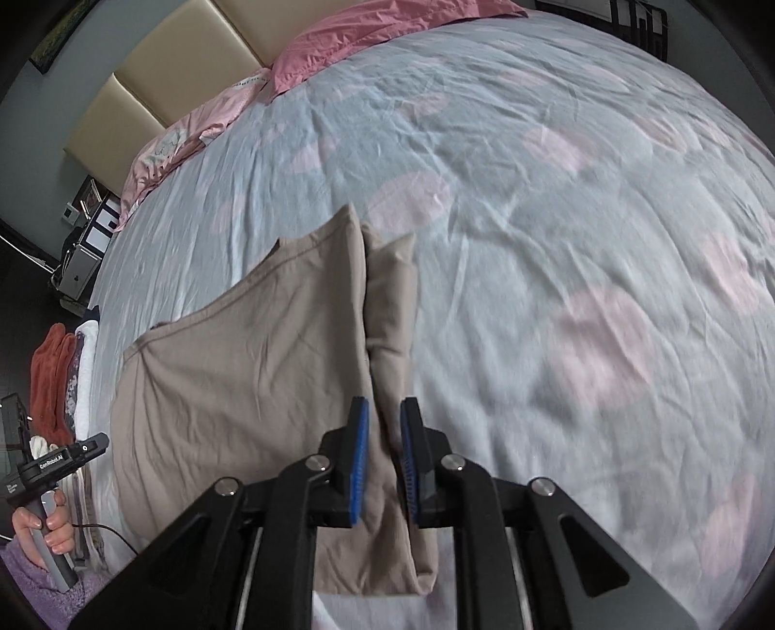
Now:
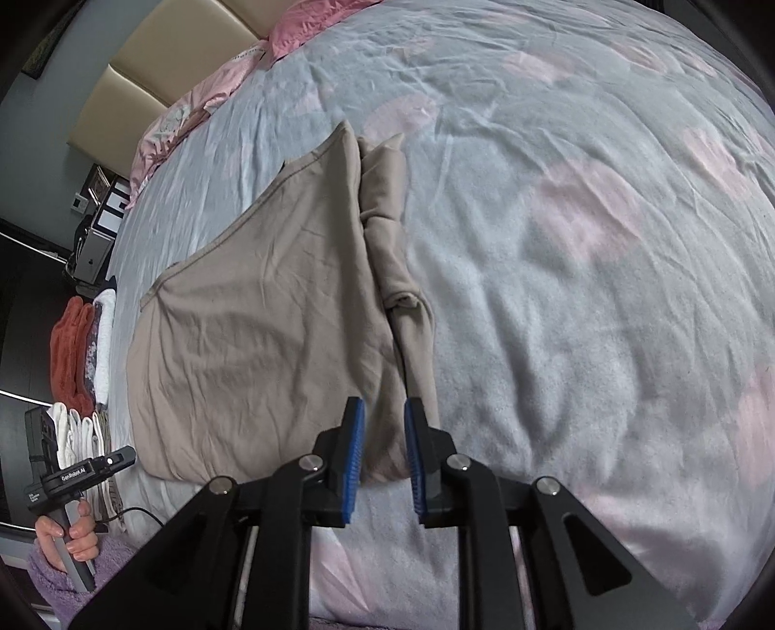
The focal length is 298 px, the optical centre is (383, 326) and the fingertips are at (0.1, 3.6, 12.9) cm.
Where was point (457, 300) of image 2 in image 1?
[463, 445]
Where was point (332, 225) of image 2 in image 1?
[333, 344]
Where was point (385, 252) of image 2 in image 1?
[394, 399]
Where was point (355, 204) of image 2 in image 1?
[360, 326]
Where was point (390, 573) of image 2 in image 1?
out of view
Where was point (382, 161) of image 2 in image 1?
[392, 277]
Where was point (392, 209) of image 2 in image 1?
[402, 343]
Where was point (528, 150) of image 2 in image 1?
[550, 271]
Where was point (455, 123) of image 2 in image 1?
[471, 221]
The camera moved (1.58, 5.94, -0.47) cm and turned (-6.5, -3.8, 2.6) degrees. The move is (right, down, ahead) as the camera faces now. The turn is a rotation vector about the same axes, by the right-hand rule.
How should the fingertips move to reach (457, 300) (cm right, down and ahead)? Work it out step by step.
In image 1: (463, 445)
Lens distortion: too large to triangulate
Depth: about 15.5 cm
Right of the camera: about 4.0 cm
Down from the camera: about -1.4 cm
Offset = (right, down, depth) - fingertips = (4.0, -1.4, 15.5) - (0.1, 3.6, 12.9) = (3.9, -5.0, 2.6) cm
Between the fingers? no
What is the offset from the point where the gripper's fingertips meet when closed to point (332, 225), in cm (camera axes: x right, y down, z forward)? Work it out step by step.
In image 1: (333, 344)
Lens distortion: small
Corrected for the turn = (333, 344) rotated by (6.5, 3.8, -2.6) degrees = (353, 312)
Parallax in y = 312 - 225 = 87 px
Pixels from centre = 312 - 326 = -14 px
Depth = (focal length * move down - pixels from centre * move ahead) / parallax = (298 * 5.94 - (-14) * (-0.47)) / 87 = (1770.12 - 6.58) / 87 = 1763.54 / 87 = 20.3 cm
Right of the camera: about -3.6 cm
Down from the camera: about -7.2 cm
Offset = (right, down, depth) - fingertips = (-3.6, -7.2, 20.3) - (0.1, 3.6, 12.9) = (-3.7, -10.8, 7.4) cm
Between the fingers? no
